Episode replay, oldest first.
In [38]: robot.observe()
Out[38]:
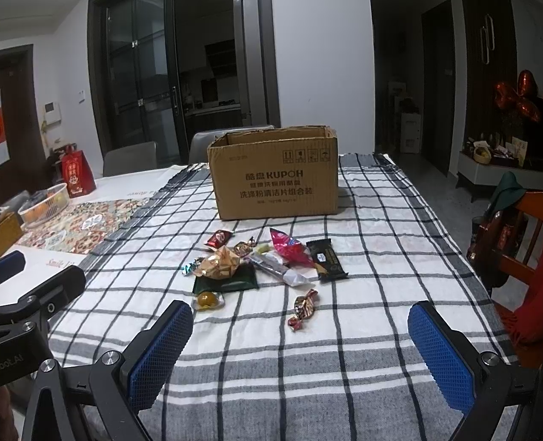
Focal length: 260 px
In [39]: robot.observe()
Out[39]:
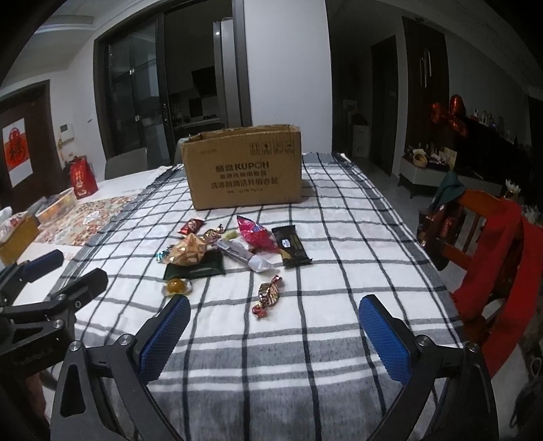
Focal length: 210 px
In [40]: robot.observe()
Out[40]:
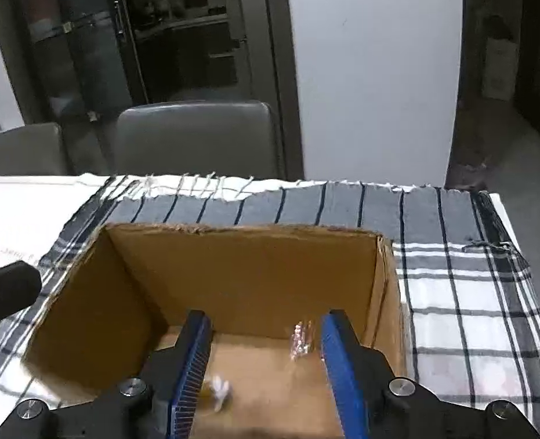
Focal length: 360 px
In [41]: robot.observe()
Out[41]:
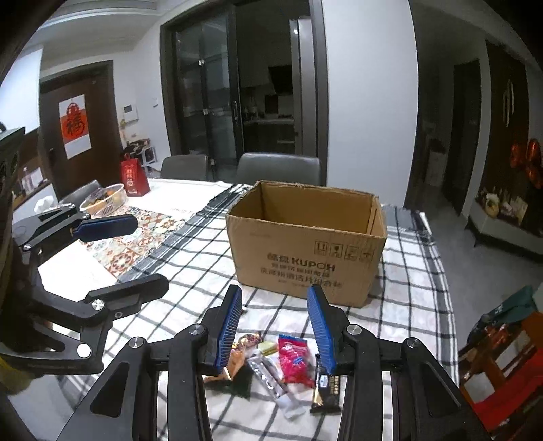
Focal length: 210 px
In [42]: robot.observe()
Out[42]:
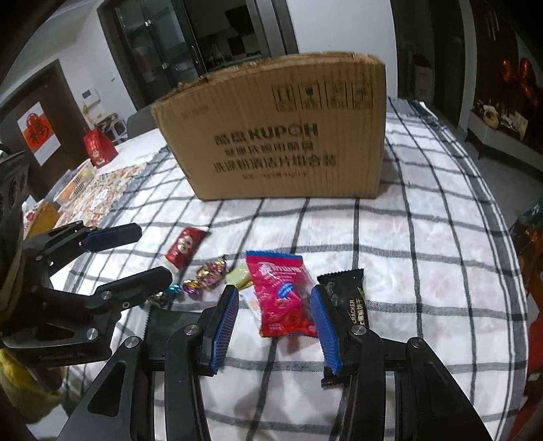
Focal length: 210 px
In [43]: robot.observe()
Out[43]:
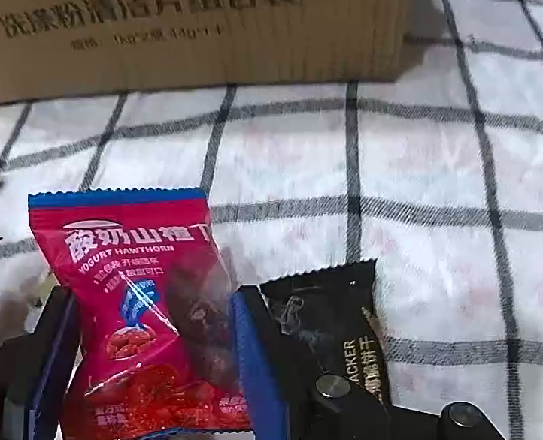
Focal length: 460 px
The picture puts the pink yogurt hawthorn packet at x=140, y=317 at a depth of 10.8 cm.
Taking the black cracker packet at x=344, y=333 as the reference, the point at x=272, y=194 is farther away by 3.9 cm.
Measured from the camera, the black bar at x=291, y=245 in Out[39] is 31.4 cm away.
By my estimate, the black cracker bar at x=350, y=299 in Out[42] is 15.4 cm from the camera.
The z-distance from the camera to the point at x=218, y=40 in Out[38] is 313.0 cm.
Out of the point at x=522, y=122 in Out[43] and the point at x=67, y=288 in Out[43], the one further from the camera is the point at x=522, y=122 in Out[43].
